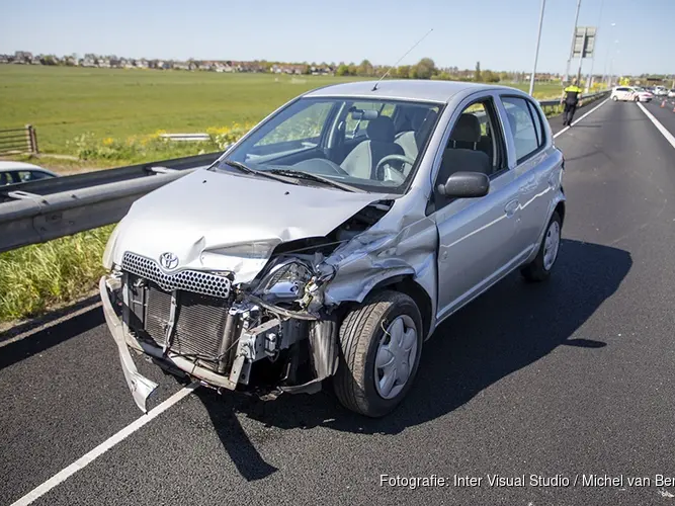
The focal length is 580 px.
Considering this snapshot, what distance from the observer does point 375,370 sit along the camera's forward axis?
3314mm

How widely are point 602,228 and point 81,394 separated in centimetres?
712

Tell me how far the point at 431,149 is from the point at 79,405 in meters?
2.74

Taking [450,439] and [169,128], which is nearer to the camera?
[450,439]

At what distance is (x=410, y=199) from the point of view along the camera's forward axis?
357cm

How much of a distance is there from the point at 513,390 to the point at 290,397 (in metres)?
1.47

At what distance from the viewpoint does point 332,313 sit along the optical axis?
10.4ft

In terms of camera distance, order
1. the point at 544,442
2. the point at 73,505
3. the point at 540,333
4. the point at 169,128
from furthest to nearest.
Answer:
the point at 169,128, the point at 540,333, the point at 544,442, the point at 73,505

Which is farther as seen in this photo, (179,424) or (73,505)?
(179,424)

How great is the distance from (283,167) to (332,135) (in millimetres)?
712

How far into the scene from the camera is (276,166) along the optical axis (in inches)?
166

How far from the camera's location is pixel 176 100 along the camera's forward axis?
71676 millimetres

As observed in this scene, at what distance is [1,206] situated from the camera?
4378 mm

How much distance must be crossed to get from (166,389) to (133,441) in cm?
57

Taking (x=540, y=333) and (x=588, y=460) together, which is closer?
(x=588, y=460)

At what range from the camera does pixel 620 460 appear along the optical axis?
314cm

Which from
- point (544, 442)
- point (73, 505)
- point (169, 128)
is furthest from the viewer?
point (169, 128)

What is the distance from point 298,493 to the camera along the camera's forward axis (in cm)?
286

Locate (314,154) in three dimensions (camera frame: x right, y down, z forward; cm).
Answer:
(-18, -74, 439)

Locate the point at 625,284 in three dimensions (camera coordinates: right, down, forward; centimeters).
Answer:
(292, 32, 589)

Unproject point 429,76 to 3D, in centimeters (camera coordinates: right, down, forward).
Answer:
(177, -340, 1119)

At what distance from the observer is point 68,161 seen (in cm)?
2523

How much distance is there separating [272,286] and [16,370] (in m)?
2.22
